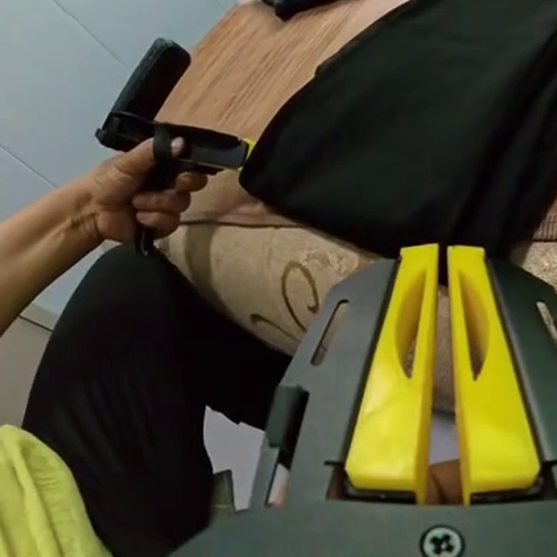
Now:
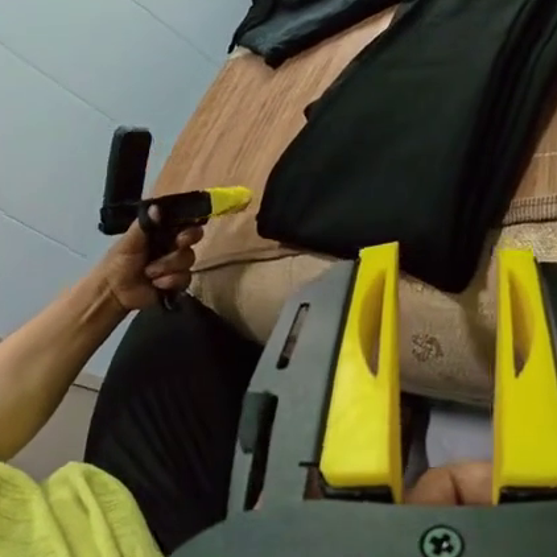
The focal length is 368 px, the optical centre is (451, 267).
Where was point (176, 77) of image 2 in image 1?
[178, 15]
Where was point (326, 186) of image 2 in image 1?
[328, 157]
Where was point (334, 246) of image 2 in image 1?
[328, 221]
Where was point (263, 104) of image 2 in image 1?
[265, 56]
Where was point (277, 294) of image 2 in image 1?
[255, 267]
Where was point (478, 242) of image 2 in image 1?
[503, 252]
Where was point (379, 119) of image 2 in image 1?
[400, 92]
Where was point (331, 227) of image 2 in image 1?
[326, 199]
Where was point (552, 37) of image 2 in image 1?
out of view
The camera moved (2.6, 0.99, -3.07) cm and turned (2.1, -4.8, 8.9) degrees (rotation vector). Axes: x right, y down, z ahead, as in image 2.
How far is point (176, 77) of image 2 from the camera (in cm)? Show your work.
In image 1: (178, 15)
Lens distortion: too large to triangulate
Depth by eye ≈ 128.7 cm
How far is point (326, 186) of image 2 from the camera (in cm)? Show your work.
In image 1: (328, 157)
Lens distortion: too large to triangulate
Depth by eye ≈ 29.7 cm
